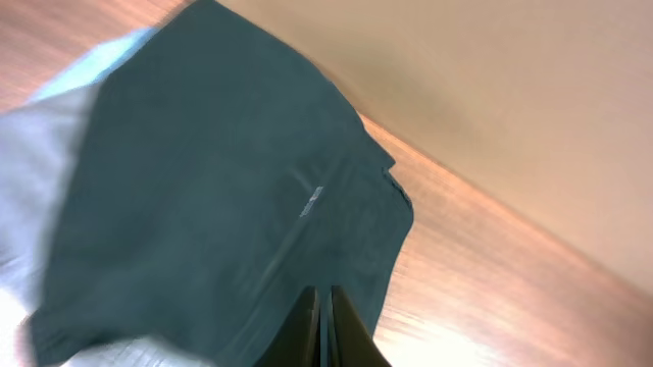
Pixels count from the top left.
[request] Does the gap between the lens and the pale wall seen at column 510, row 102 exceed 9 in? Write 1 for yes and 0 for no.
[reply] 1
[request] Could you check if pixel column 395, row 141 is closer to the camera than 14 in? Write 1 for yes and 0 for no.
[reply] 0
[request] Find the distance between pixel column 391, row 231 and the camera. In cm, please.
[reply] It's roughly 28.5 cm from the lens.
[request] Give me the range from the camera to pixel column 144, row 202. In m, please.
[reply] Pixel column 144, row 202 sits about 0.198 m away.
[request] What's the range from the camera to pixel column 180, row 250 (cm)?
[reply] Its depth is about 20.5 cm.
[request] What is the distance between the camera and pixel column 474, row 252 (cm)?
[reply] Depth: 46.9 cm.
